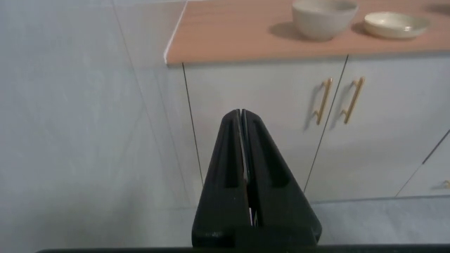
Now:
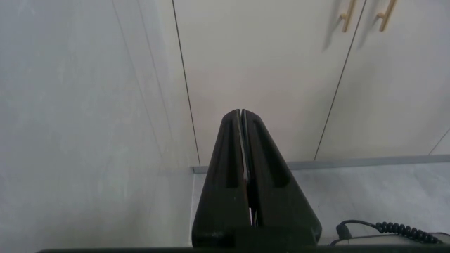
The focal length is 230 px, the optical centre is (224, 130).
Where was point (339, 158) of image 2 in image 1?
[321, 198]
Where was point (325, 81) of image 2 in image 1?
[306, 149]
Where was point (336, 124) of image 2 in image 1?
[317, 176]
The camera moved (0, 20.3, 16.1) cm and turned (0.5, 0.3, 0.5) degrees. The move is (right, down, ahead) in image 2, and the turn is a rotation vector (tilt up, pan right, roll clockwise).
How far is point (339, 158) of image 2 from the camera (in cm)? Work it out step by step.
Same point in image 1: (321, 198)
Lens distortion: small
Corrected for the turn = (321, 198) rotated by (-0.5, -0.3, -0.5) degrees = (320, 199)
Shift in y = 199 - 158 = 41 px
Pixels from centre = 199 - 130 = 69 px
Depth = (focal length * move down - pixels from centre * move ahead) / shift = (230 * 20.3 - 69 * 16.1) / 41 = (4669 - 1110.9) / 41 = 3558.1 / 41 = 86.8 cm
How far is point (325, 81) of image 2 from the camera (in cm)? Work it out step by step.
Same point in image 1: (306, 149)
Lens distortion: small
Corrected for the turn = (306, 149) rotated by (-0.5, -0.3, -0.5) degrees = (305, 150)
Shift in y = 150 - 81 = 69 px
Pixels from centre = 150 - 130 = 20 px
Depth = (focal length * move down - pixels from centre * move ahead) / shift = (230 * 20.3 - 20 * 16.1) / 69 = (4669 - 322) / 69 = 4347 / 69 = 63.0 cm
